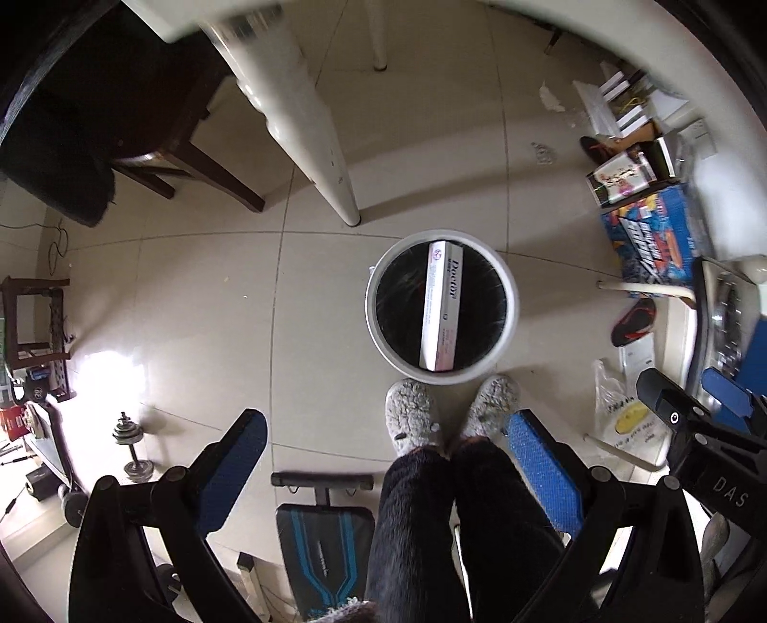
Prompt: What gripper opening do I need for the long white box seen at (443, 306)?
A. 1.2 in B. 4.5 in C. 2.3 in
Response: C

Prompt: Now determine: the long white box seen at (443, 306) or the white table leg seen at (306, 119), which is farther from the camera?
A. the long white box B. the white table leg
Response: A

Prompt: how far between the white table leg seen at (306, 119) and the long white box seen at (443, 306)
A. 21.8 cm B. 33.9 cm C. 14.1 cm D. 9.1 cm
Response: B

